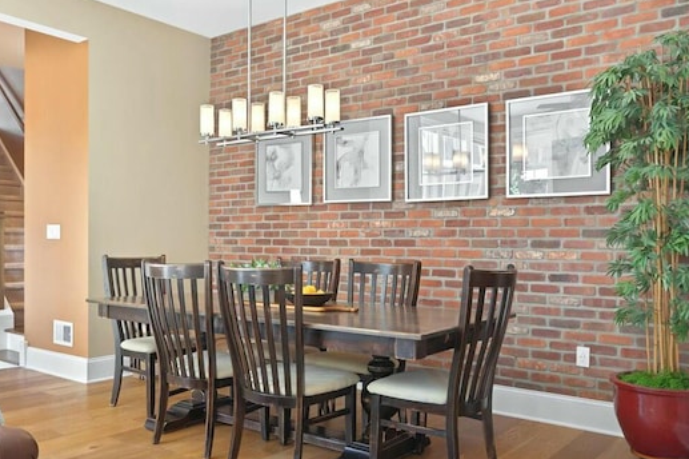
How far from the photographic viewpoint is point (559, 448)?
11.0 feet

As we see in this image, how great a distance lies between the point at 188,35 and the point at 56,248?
7.13ft

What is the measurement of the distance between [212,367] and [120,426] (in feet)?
3.05

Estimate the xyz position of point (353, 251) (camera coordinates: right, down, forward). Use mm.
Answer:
(68, 166, 4745)

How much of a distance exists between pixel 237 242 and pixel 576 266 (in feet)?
9.51

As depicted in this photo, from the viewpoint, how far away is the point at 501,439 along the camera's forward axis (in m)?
3.50

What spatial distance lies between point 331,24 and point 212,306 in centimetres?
270

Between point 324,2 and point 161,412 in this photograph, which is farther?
point 324,2

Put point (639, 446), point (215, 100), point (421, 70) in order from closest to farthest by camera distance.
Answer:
point (639, 446), point (421, 70), point (215, 100)

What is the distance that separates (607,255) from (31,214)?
14.6 ft

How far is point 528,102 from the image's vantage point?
3916mm

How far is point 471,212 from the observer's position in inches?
164

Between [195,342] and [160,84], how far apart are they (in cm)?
279

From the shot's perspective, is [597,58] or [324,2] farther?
[324,2]

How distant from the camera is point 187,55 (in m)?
5.53

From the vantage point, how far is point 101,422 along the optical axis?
12.1ft

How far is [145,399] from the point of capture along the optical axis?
4047 millimetres

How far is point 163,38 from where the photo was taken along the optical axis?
17.4 feet

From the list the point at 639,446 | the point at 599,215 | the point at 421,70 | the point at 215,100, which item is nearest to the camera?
the point at 639,446

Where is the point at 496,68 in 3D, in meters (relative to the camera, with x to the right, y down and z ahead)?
(0.97, -1.03, 4.09)

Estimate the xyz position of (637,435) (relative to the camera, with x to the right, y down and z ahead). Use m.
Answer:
(1.41, 0.99, 3.09)

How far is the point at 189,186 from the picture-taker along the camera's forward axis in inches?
220

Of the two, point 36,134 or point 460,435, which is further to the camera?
point 36,134
